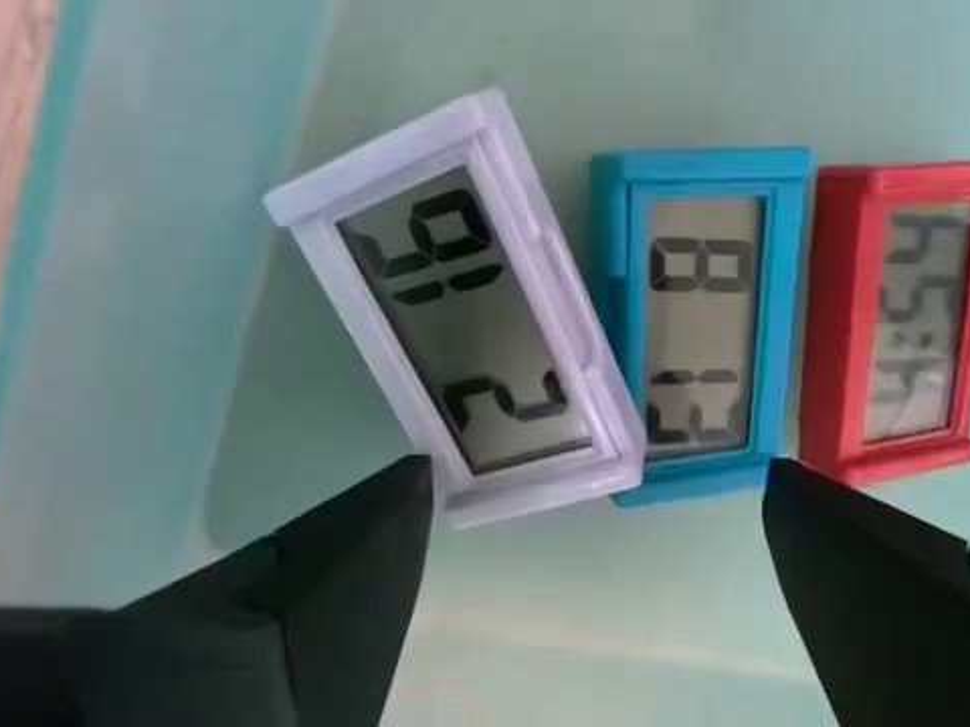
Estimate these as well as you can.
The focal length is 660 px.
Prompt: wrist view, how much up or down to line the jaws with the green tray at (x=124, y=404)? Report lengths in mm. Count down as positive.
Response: -14

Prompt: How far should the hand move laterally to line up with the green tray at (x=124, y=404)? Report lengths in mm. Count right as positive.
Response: -77

